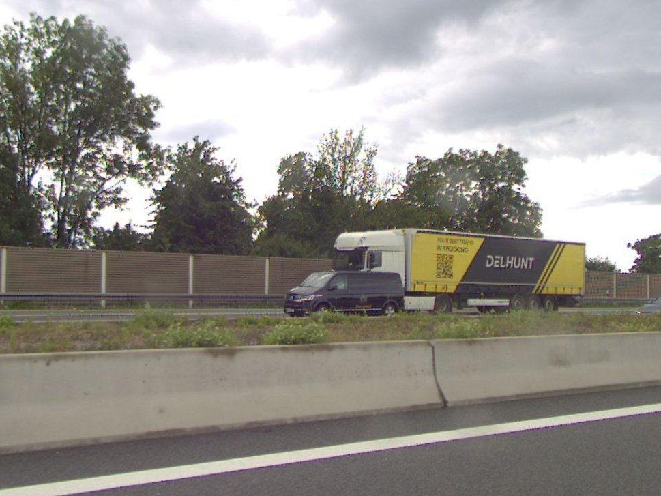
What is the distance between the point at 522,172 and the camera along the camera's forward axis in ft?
197

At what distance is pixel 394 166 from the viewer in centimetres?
4946

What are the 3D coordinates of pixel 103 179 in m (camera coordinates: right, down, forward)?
(-13.92, -4.07, 39.87)

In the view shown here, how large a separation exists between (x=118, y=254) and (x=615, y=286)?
147 feet

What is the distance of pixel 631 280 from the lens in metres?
63.2

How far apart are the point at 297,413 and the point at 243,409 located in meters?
0.67

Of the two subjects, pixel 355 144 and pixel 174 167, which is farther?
pixel 355 144

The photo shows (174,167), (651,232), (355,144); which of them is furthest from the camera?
(651,232)

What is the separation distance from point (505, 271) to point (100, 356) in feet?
108

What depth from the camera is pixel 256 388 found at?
7071 mm

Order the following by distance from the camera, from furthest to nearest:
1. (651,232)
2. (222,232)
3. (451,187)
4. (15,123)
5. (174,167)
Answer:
(651,232)
(451,187)
(222,232)
(174,167)
(15,123)

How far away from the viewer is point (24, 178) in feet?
117

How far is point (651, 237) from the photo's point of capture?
7238cm

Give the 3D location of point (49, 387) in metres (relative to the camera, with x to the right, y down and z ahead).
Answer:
(-2.53, 1.20, 5.73)

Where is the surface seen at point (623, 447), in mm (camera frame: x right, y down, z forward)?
(2660, 1781, 6562)

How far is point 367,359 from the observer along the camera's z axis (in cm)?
809

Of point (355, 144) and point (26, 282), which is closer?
point (26, 282)

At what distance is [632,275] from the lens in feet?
207

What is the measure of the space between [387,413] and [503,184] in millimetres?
52597

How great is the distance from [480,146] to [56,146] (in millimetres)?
38799

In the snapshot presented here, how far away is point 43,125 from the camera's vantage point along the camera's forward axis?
35035 millimetres

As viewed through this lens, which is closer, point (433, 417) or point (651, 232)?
point (433, 417)

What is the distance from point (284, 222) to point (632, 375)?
37.5 metres
